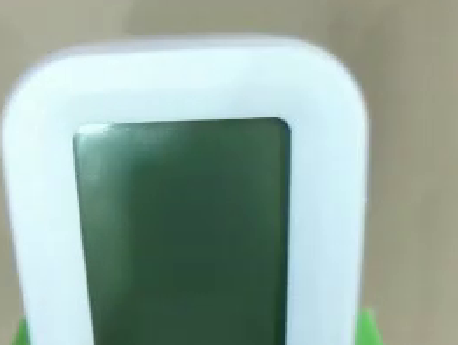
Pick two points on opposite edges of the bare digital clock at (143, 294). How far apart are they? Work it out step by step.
True span ≈ 6.0 cm
Edges: (24, 298), (356, 288)
Span in the image = sqrt((356 - 24)^2 + (298 - 288)^2) = 332 px
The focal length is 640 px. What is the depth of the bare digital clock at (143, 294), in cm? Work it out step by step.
Distance = focal length * true span / span in the image = 640 * 6.0 / 332 = 11.6 cm
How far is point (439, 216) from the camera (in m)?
0.27
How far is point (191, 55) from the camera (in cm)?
10.1
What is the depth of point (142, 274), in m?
0.11
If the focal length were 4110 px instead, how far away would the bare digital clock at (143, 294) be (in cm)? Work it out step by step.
Distance = focal length * true span / span in the image = 4110 * 6.0 / 332 = 74.3 cm
